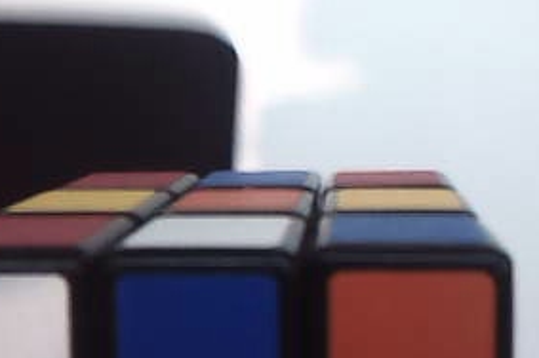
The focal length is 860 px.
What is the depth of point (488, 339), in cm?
7.8
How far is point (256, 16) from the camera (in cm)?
25.8
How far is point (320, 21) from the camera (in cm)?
25.7
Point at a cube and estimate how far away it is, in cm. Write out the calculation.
Location: (410, 288)
Endpoints: (313, 331), (511, 331)
Size in pixels = 511 - 313 = 198 px
Physical size ~ 1.8 cm
Depth = focal length * physical size / size in pixels = 860 * 1.8 / 198 = 7.8 cm
